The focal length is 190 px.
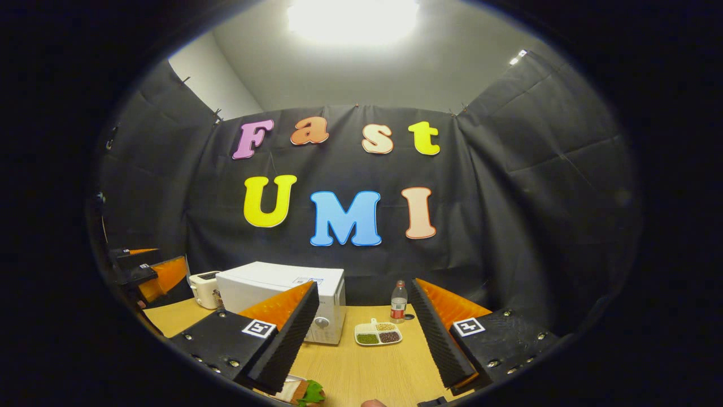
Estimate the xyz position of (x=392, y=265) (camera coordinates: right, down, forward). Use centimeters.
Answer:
(13.7, 32.3, 82.7)

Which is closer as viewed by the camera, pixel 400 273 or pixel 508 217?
pixel 508 217

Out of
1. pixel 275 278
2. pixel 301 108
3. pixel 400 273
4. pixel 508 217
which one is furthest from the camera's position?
pixel 301 108

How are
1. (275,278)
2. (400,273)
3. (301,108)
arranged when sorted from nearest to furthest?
(275,278) < (400,273) < (301,108)

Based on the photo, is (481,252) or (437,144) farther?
(437,144)

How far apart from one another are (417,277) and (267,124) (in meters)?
1.358

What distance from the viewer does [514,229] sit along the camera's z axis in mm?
583

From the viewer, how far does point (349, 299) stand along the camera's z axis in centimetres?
77.9

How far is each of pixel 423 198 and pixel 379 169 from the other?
0.287 m

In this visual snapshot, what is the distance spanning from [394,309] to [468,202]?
2.278ft

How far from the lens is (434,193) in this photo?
3.012 ft

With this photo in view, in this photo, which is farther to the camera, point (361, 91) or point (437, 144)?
point (361, 91)

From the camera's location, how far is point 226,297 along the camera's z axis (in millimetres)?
386

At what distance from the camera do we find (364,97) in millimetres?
2005

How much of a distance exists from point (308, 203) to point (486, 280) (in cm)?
101.8

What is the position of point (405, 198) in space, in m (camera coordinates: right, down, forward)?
(0.211, -0.050, 0.905)

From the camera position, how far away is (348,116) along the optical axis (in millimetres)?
1008

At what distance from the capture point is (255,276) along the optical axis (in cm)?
48.5

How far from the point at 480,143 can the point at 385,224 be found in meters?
0.748

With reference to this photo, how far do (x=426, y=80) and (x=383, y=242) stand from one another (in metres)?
2.148

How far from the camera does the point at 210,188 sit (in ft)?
2.699

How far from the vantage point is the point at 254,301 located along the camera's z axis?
0.397 metres

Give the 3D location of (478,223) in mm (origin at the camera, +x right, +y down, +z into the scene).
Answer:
(589, 95, 798)
